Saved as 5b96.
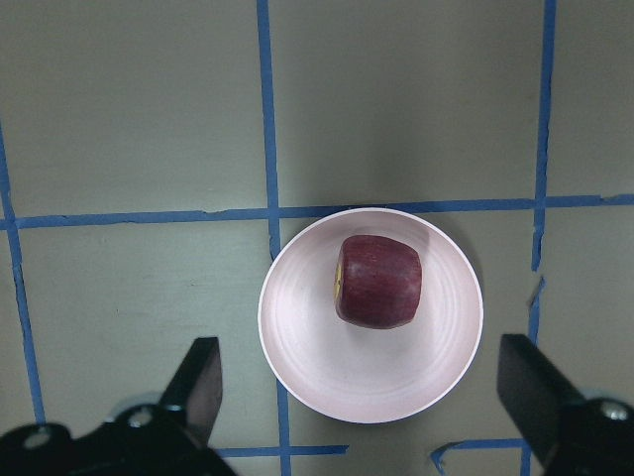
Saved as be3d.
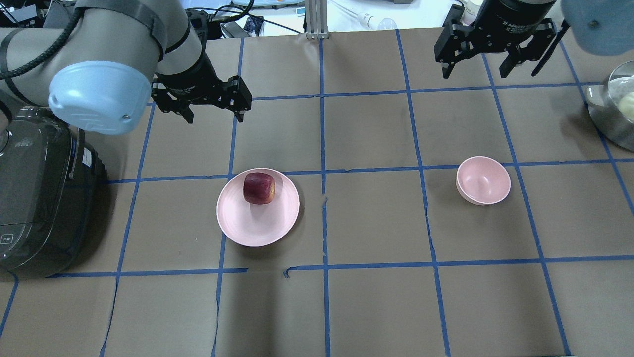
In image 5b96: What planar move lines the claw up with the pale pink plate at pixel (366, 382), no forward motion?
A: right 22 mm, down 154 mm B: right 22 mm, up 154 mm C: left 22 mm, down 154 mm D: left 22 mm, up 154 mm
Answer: A
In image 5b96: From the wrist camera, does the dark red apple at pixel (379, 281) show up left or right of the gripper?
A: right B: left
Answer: A
